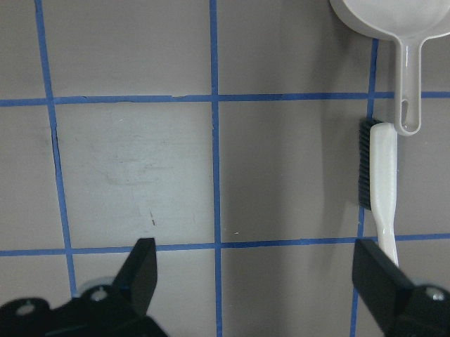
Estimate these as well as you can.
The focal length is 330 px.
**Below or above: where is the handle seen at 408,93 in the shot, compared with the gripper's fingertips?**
Above.

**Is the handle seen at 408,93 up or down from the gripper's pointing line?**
Up.

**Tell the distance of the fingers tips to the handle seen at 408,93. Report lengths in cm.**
37.7 cm.

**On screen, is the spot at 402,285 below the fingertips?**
Yes.

